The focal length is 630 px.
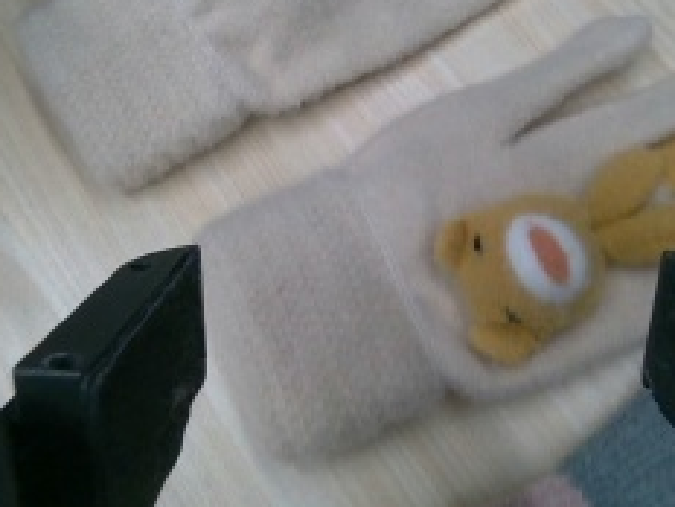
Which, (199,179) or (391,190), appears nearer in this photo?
(391,190)

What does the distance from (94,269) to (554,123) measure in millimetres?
152

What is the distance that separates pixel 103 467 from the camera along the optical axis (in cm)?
6.6

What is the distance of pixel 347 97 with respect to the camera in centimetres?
21.3

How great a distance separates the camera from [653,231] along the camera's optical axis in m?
0.17

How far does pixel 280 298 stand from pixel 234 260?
0.058 ft

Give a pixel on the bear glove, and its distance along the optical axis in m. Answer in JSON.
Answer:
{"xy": [504, 281], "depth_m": 0.161}

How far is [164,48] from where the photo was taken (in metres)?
0.20

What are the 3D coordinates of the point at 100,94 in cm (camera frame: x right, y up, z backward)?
(-7.4, 4.9, -19.8)

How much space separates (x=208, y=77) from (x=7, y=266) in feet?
0.29

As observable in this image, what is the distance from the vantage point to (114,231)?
8.06 inches

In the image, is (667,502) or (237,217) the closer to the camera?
(667,502)

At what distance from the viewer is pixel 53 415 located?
0.07 m

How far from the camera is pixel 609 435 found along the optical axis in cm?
16.0

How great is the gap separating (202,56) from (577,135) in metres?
0.12

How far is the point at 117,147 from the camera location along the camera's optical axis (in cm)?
19.6

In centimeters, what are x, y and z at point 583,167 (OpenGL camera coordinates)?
(7.4, 2.6, -18.7)

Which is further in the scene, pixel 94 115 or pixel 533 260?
pixel 94 115
